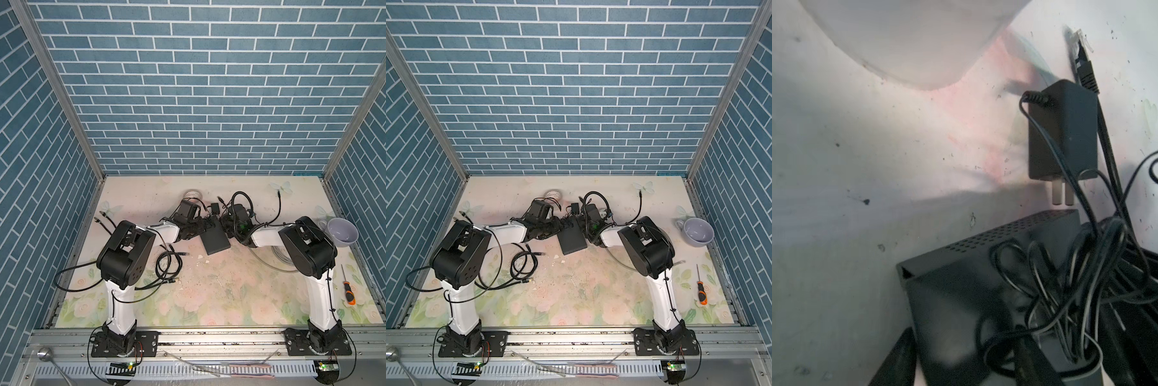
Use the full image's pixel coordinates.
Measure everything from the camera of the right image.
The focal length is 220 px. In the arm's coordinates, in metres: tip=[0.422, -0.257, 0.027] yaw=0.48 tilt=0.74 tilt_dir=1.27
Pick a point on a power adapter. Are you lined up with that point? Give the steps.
Power adapter: pixel (1060, 131)
Where the gripper would land if lowered vertically: (961, 335)
Offset right in the image ≈ 0.057 m
Offset up in the image ≈ 0.091 m
Image right, in the arm's axes = (cos(yaw), sin(yaw)) = (cos(0.48), sin(0.48)) = (0.887, 0.462)
Image up, in the arm's axes = (-sin(yaw), cos(yaw)) = (-0.462, 0.887)
Move = offset right × image right + offset up × image up = 0.057 × (0.887, 0.462) + 0.091 × (-0.462, 0.887) = (0.009, 0.107) m
Target = tip + move = (0.422, -0.257) + (0.009, 0.107) = (0.431, -0.150) m
Distance to move = √(0.009² + 0.107²) = 0.107 m
Lined up (within 0.02 m)? 0.107 ≥ 0.02, so no
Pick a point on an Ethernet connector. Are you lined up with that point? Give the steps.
Ethernet connector: pixel (1082, 47)
Where the gripper would land if lowered vertically: (961, 335)
Offset right in the image ≈ 0.106 m
Offset up in the image ≈ 0.163 m
Image right, in the arm's axes = (cos(yaw), sin(yaw)) = (cos(0.48), sin(0.48)) = (0.887, 0.462)
Image up, in the arm's axes = (-sin(yaw), cos(yaw)) = (-0.462, 0.887)
Move = offset right × image right + offset up × image up = 0.106 × (0.887, 0.462) + 0.163 × (-0.462, 0.887) = (0.019, 0.194) m
Target = tip + move = (0.422, -0.257) + (0.019, 0.194) = (0.441, -0.063) m
Distance to move = √(0.019² + 0.194²) = 0.195 m
Lined up (within 0.02 m)? 0.195 ≥ 0.02, so no
